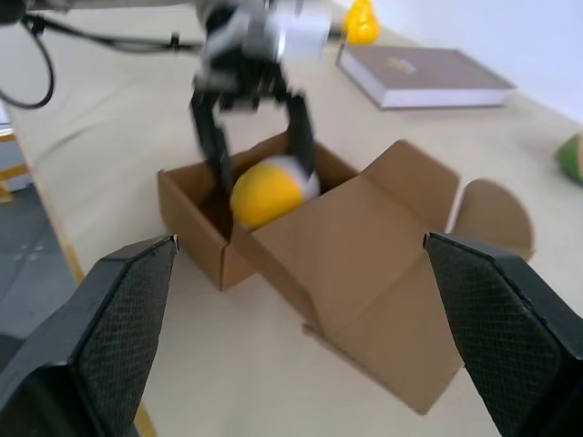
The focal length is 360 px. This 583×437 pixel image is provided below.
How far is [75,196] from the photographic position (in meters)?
0.327

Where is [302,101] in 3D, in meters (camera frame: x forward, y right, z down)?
(0.280, 0.013, -0.090)

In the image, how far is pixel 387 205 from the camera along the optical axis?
29.6 centimetres

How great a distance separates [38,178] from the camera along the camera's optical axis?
1.108 feet

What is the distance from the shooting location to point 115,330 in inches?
2.54

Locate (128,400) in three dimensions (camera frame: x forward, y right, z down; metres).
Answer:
(0.069, -0.030, 0.036)

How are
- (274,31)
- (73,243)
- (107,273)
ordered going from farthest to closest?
1. (73,243)
2. (274,31)
3. (107,273)

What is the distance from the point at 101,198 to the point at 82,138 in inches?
4.02

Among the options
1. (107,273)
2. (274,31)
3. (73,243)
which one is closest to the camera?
(107,273)

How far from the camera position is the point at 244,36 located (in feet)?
0.721

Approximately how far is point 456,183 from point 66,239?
31.1 centimetres

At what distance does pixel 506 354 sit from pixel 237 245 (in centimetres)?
18.4

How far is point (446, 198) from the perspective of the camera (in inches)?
11.07

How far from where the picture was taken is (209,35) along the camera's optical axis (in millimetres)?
247

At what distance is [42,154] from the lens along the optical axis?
0.364m

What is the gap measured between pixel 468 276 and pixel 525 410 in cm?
2.7

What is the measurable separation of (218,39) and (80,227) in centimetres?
19.1

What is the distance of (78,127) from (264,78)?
257mm

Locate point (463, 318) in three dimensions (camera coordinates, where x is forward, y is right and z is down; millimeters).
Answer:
(82, 41, 23)

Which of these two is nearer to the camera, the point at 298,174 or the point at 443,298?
the point at 443,298

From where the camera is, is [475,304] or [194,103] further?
[194,103]

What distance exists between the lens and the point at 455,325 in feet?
0.282

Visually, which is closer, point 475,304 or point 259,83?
point 475,304
